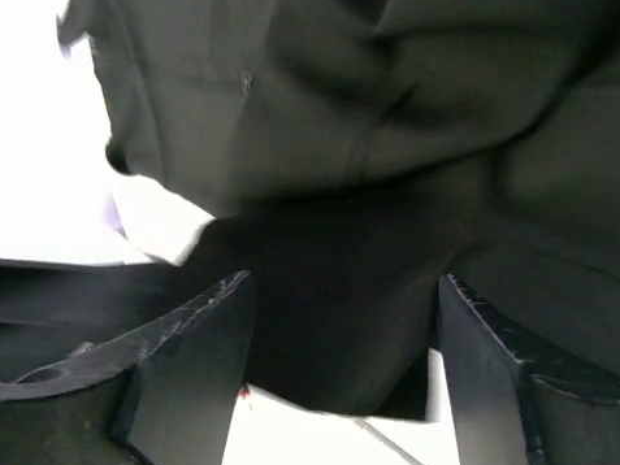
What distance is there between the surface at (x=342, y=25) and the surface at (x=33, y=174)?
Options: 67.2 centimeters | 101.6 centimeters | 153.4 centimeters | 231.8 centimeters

67.2 centimeters

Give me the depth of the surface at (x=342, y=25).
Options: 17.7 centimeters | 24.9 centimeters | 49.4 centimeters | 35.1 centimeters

24.9 centimeters

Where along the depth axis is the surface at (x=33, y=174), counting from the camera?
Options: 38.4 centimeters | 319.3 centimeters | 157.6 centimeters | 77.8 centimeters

77.8 centimeters

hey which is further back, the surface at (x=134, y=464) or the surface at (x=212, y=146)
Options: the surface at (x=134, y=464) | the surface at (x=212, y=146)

the surface at (x=212, y=146)

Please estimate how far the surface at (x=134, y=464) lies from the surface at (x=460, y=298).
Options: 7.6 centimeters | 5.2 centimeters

7.6 centimeters

